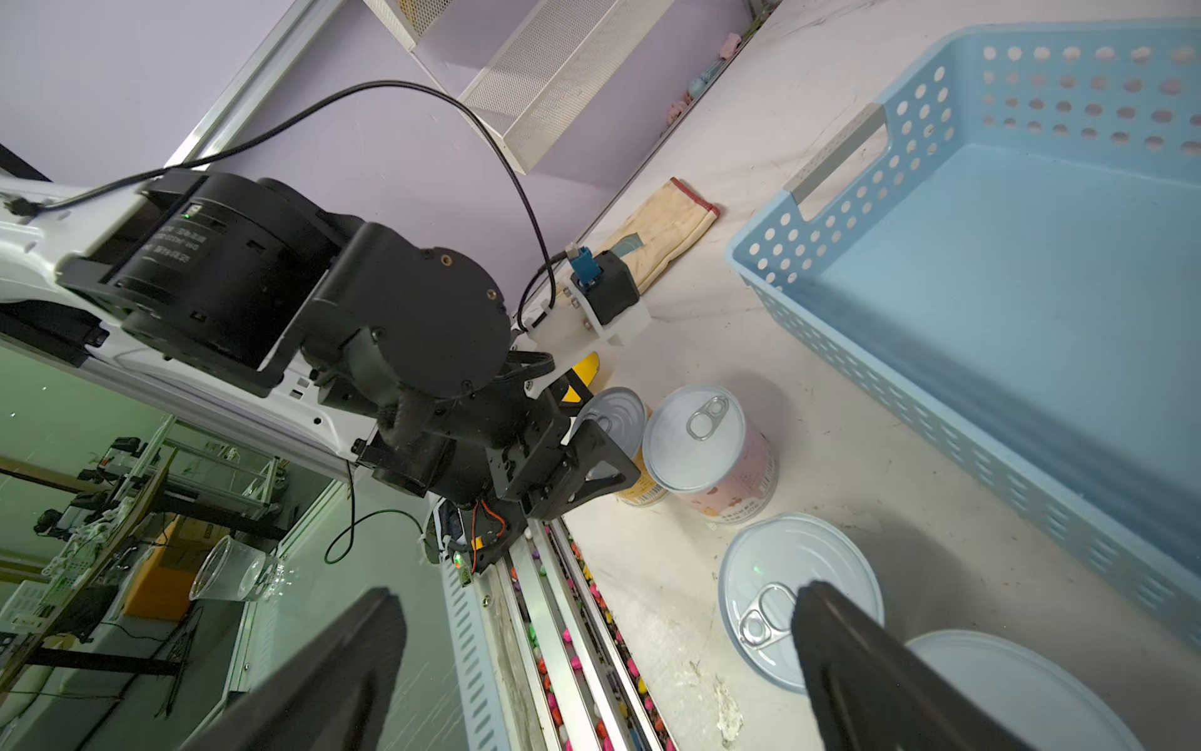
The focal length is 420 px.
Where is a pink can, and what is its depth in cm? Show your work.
Location: (707, 452)
Endpoints: (682, 498), (743, 411)
Apparent size = √((743 - 682)² + (498 - 411)²) = 106 px
True size ≈ 6.5 cm
Depth = focal length × true size / apparent size = 420 × 6.5 / 106 = 25.8 cm
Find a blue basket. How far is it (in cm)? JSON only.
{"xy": [990, 283], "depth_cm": 27.2}
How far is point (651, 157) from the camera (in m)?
0.693
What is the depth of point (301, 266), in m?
0.192
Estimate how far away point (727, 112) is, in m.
0.578
